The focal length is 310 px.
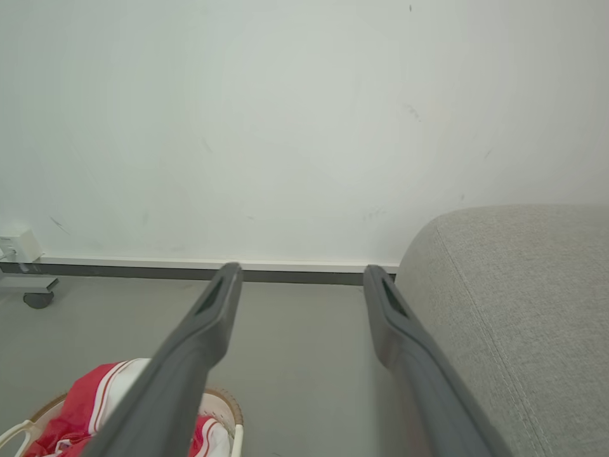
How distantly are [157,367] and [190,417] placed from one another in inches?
0.55

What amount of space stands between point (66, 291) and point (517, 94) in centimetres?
117.6

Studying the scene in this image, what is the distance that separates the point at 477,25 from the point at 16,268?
1264mm

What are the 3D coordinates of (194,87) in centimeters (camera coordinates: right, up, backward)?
(-21.6, 27.5, -62.7)

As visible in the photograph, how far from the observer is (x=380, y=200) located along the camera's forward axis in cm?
69.2

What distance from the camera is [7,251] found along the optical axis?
84.0 centimetres

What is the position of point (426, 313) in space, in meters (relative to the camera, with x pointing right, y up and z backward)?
(0.139, -0.096, -0.345)

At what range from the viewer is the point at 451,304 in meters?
0.312

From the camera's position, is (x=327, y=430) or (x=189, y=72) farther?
(x=189, y=72)

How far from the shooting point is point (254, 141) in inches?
26.13

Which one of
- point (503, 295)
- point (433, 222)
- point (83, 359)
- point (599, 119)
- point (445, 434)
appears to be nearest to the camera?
point (445, 434)

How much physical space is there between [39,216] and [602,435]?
113.2 cm

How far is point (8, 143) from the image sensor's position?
73.4 cm

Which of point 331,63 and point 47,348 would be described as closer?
point 331,63

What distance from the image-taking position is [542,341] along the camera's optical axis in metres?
0.230

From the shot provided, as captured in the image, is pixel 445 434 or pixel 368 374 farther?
pixel 368 374

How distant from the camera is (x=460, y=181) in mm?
649

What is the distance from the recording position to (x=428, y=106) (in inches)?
23.26

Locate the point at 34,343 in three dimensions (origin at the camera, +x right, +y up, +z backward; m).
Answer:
(-0.637, -0.270, -0.689)

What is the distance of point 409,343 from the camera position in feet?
0.240

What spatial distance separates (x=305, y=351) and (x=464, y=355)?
16.68 inches

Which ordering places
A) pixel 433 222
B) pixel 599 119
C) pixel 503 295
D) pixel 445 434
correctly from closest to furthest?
1. pixel 445 434
2. pixel 503 295
3. pixel 433 222
4. pixel 599 119

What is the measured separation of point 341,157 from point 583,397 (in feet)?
1.797
